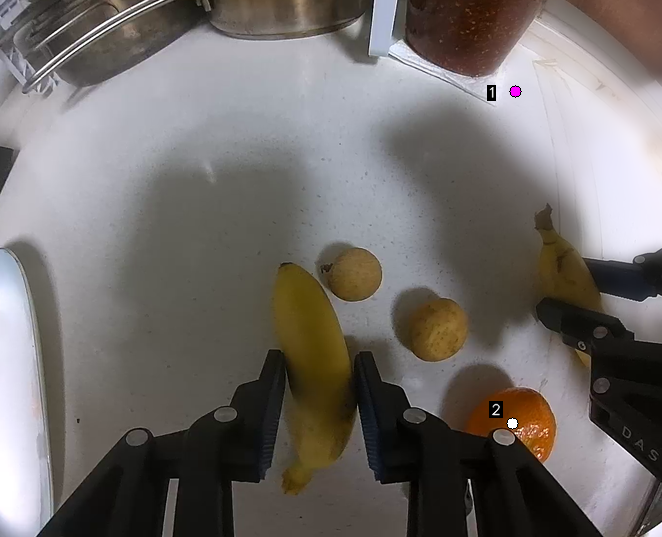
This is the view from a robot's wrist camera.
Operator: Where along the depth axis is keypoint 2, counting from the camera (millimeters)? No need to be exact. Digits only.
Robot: 92
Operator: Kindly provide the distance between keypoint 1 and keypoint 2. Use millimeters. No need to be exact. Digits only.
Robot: 251
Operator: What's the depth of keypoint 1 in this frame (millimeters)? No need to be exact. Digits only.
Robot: 189
